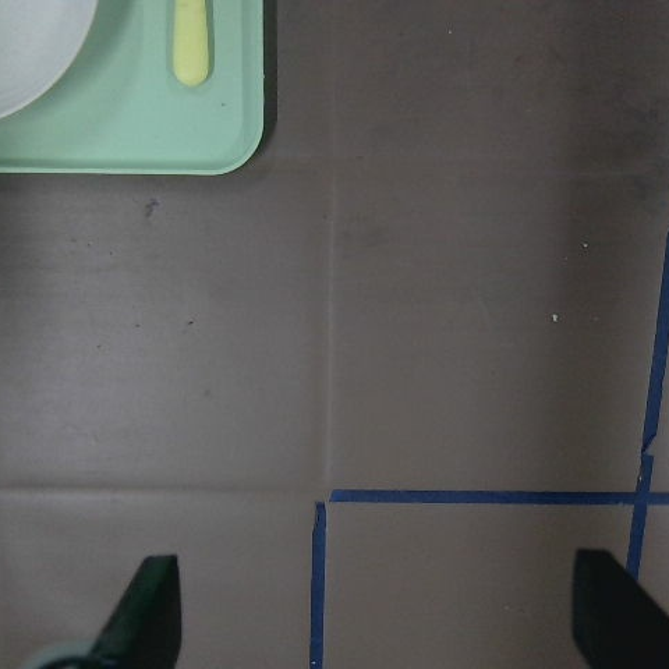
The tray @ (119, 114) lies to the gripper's left.
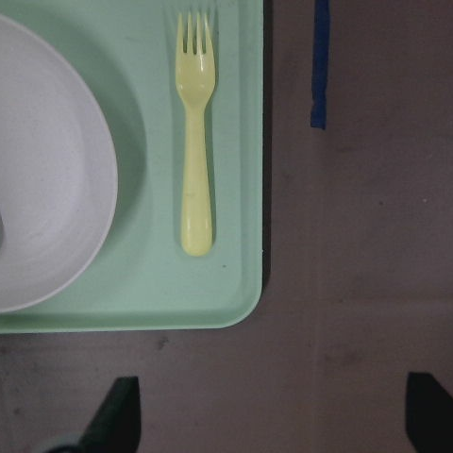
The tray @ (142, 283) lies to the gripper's left.
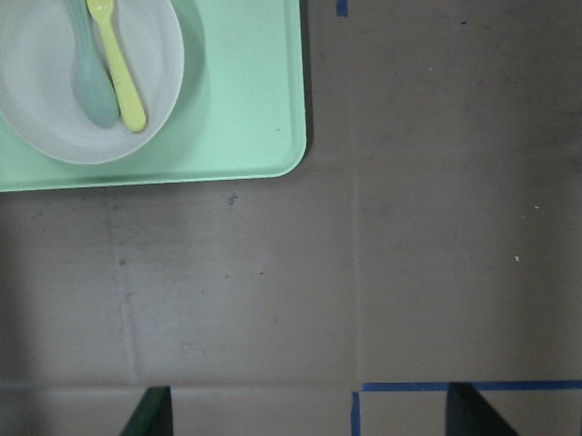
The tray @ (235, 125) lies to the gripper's left.
